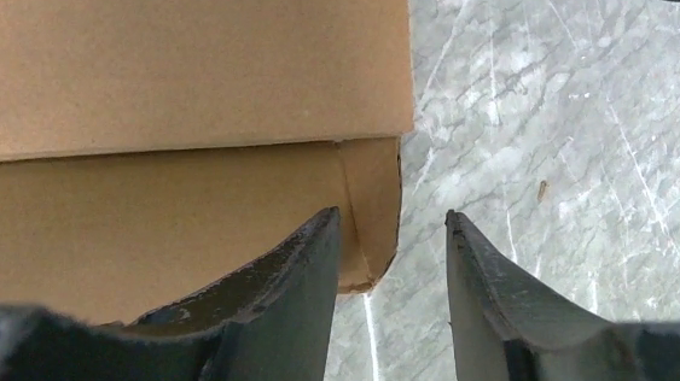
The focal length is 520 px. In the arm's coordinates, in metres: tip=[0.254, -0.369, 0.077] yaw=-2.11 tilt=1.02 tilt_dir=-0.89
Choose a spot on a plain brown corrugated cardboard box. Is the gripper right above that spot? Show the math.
Plain brown corrugated cardboard box: at (157, 7)
Going straight down, the gripper lands at: (321, 208)
Offset right in the image ~ -0.062 m
Offset up in the image ~ 0.048 m
Image right, in the arm's axes = (cos(yaw), sin(yaw)) = (cos(-2.11), sin(-2.11)) = (-0.513, -0.858)
Image up, in the arm's axes = (-sin(yaw), cos(yaw)) = (0.858, -0.513)
Move = offset right * image right + offset up * image up = -0.062 * (-0.513, -0.858) + 0.048 * (0.858, -0.513) = (0.073, 0.029) m
New position = tip + move = (0.254, -0.369) + (0.073, 0.029) = (0.327, -0.340) m
Length of the move = sqrt(0.073**2 + 0.029**2) = 0.079 m
Lined up (within 0.02 m)? 0.079 >= 0.02, so no
